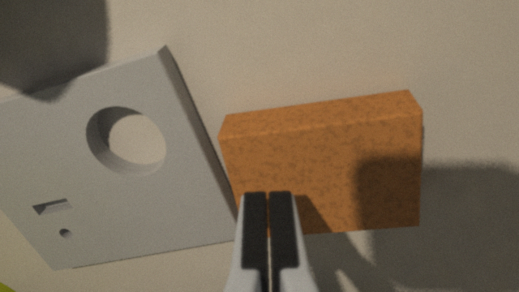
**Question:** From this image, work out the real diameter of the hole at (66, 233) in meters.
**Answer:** 0.006

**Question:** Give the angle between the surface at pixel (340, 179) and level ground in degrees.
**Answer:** 0

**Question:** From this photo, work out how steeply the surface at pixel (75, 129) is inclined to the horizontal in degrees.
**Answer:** 0

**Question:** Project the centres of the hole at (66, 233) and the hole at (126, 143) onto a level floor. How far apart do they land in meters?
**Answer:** 0.059

